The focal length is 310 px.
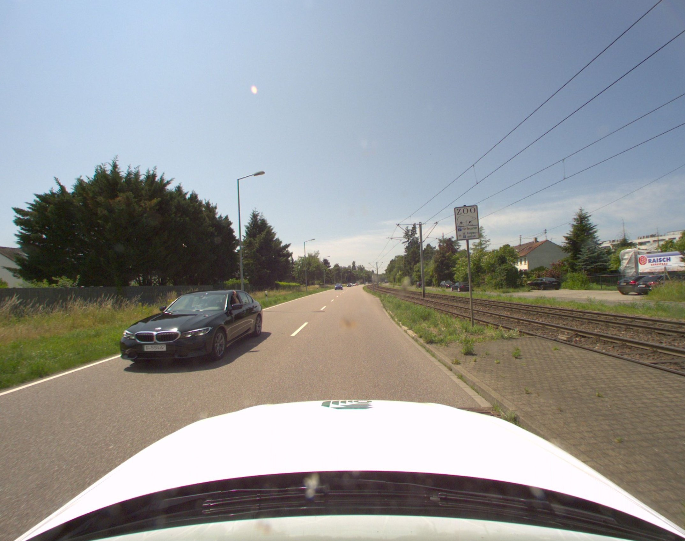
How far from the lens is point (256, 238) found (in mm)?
59621

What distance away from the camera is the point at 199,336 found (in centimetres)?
674

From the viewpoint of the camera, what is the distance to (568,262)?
3783 centimetres

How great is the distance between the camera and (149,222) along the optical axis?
2237 cm

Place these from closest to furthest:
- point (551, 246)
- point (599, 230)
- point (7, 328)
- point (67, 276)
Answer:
point (7, 328) → point (67, 276) → point (599, 230) → point (551, 246)

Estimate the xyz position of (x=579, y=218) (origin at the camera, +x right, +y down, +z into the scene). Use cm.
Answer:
(2885, -617, 3789)

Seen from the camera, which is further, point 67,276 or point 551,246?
point 551,246

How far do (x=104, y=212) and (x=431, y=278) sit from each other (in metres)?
65.6

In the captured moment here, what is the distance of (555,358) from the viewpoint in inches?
207

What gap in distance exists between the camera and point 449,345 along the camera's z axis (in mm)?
6860

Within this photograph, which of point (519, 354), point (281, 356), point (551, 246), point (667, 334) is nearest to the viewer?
point (519, 354)

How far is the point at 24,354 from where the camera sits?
6.64 metres

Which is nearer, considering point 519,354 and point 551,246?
point 519,354

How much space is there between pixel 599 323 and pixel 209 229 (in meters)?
33.6

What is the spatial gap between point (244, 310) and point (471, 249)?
7538cm

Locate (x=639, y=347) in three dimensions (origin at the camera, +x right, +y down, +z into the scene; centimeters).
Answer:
(663, 171, 683)

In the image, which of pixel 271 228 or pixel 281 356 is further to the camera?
pixel 271 228

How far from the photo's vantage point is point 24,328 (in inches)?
380

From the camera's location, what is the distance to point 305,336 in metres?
9.10

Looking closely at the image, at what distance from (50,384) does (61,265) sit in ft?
76.1

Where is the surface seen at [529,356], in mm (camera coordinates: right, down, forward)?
(3353, 1533, 5492)

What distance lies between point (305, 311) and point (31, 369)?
12490mm

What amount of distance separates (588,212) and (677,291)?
2401 centimetres
